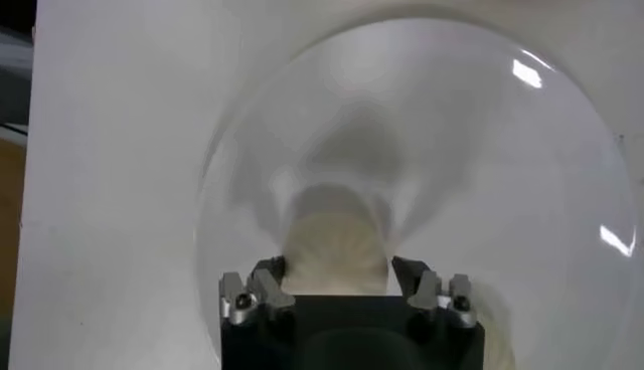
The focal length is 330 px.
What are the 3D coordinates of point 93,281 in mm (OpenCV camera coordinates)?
(-171, 66, 243)

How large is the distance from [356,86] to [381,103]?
21mm

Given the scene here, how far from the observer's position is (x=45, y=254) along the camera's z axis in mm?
240

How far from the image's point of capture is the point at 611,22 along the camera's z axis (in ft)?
0.818

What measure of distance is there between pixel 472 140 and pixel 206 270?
21.7cm

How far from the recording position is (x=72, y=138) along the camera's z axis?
236 millimetres

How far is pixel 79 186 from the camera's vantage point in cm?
23.8

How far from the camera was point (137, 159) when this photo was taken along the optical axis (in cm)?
23.9

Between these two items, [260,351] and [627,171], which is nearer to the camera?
[260,351]

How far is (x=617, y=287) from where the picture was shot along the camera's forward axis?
0.259 metres

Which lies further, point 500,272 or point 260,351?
point 500,272

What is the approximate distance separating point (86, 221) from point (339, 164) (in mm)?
190

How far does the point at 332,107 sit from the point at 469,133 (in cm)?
10.2

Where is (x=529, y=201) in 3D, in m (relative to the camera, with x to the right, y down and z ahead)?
(0.155, 0.008, 0.248)

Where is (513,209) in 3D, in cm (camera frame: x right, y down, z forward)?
(14.3, 1.4, 24.9)

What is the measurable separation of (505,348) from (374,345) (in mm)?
180

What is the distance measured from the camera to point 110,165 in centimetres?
23.9

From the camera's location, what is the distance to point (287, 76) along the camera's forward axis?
8.74 inches

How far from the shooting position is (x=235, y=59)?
23.8cm

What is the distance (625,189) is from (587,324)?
0.109 meters
